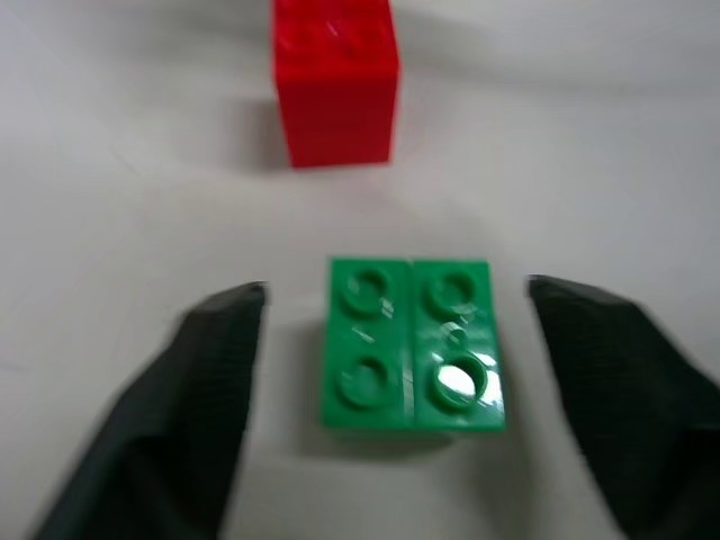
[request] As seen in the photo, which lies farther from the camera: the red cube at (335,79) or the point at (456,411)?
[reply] The red cube at (335,79).
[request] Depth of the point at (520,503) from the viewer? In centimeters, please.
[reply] 9.8 cm or so.
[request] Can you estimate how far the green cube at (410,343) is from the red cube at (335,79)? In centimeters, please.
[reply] About 6.6 cm, straight-line.
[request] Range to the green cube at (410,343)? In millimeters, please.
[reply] The depth is 89 mm.
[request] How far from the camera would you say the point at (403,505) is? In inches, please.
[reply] I'd say 3.9 in.
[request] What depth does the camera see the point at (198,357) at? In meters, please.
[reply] Somewhere near 0.073 m.
